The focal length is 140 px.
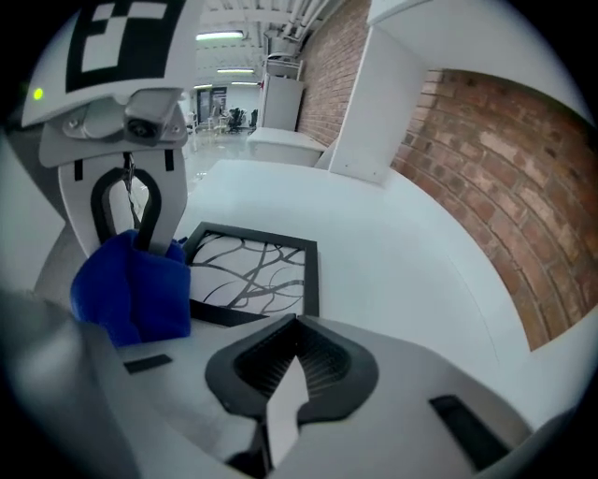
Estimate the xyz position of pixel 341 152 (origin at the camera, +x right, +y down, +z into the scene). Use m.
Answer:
(0.141, -0.293, 0.405)

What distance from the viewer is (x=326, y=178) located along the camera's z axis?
40.2 cm

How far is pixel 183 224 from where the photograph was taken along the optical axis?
173 mm

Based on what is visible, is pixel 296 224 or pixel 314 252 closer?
pixel 314 252

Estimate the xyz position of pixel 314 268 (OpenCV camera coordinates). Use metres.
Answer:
(0.019, 0.032, 0.170)

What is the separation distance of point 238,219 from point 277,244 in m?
0.077

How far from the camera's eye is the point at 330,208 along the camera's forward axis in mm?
281

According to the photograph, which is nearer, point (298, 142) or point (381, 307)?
point (381, 307)

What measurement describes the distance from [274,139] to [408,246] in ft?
3.394

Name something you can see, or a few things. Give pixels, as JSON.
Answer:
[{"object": "cloth", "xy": [131, 290]}, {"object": "brick wall", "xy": [494, 159]}]

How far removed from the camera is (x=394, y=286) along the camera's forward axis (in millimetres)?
180

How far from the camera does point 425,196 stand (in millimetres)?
322

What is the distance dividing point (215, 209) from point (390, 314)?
299mm

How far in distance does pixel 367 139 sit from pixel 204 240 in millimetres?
529

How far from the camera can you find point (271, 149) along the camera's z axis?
83.7 centimetres

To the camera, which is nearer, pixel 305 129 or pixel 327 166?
pixel 327 166

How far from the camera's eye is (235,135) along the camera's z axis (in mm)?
3029

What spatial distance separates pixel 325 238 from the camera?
21.7 cm
